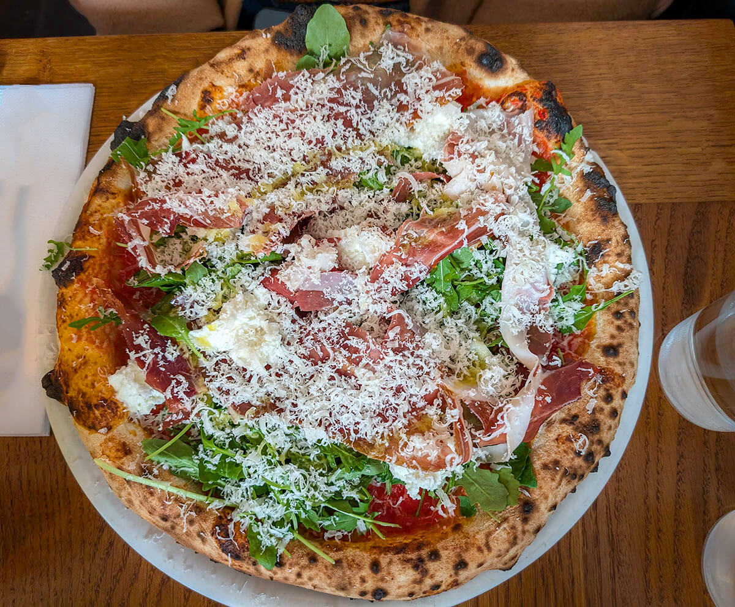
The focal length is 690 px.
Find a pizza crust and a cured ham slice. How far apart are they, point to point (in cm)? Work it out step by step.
Pizza crust: pixel (361, 557), depth ≈ 37.0 cm
Cured ham slice: pixel (154, 356), depth ≈ 37.3 cm
Offset in the image plane ≈ 15.4 cm
Depth offset = 37.3 - 37.0 = 0.3 cm
Total distance = √(offset in the image plane² + depth offset²) = √(15.4² + 0.3²) = 15.4 cm
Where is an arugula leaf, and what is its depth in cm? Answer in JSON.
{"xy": [158, 484], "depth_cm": 36.7}
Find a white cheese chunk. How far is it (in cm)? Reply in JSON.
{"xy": [245, 331], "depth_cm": 36.7}
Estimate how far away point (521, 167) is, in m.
0.395
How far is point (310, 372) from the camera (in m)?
0.379
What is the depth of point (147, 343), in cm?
37.6
